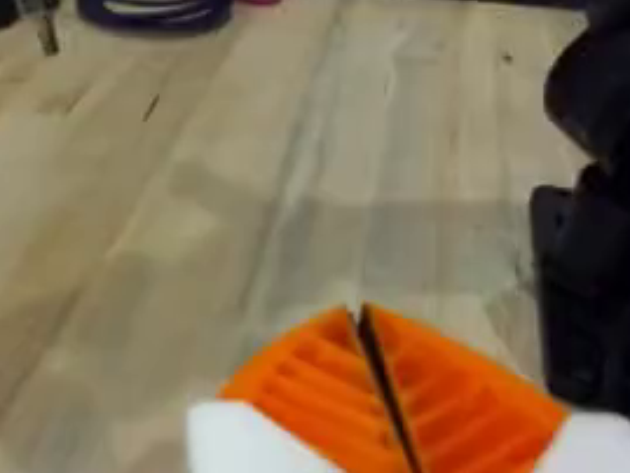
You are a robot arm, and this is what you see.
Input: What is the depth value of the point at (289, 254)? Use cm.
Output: About 51.4cm.
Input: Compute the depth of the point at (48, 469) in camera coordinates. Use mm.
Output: About 351mm.
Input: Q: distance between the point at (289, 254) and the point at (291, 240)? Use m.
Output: About 0.015m.
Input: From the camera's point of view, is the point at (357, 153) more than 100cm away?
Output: No.
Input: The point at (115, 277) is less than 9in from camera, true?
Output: No.
